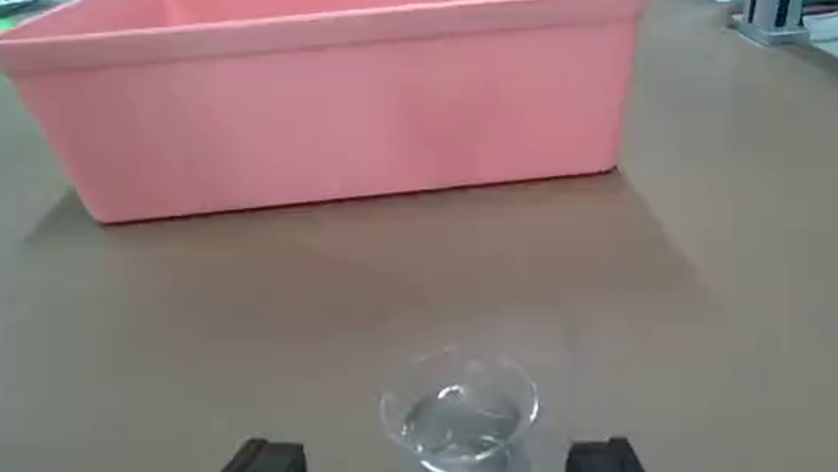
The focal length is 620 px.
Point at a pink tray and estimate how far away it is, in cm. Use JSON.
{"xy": [349, 73], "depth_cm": 30.0}
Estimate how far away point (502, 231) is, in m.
0.310
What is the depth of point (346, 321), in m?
0.257
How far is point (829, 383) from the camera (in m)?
0.213
